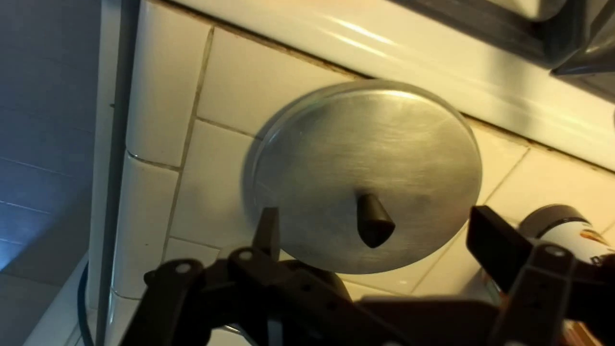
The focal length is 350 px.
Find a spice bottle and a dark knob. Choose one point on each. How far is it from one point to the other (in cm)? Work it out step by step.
Spice bottle: pixel (562, 224), depth ~ 25.7 cm
Dark knob: pixel (373, 221), depth ~ 19.7 cm
Offset in the image plane ~ 14.8 cm
Depth offset = 25.7 - 19.7 = 6.0 cm
Distance = sqrt(offset in the image plane**2 + depth offset**2) = sqrt(14.8**2 + 6.0**2) = 16.0 cm
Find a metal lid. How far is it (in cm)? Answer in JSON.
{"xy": [365, 143], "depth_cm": 20.9}
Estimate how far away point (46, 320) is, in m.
0.744
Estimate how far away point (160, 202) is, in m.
0.263
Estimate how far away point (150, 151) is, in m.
0.238
